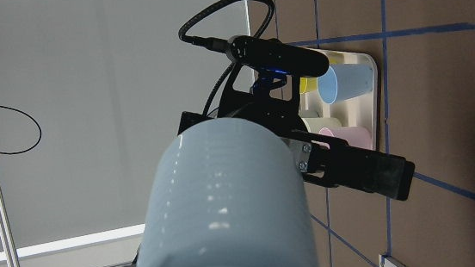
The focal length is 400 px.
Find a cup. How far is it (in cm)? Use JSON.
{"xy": [346, 82], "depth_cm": 72.6}
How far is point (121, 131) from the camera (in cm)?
231.8
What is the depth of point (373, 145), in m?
0.78
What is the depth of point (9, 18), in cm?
208.4
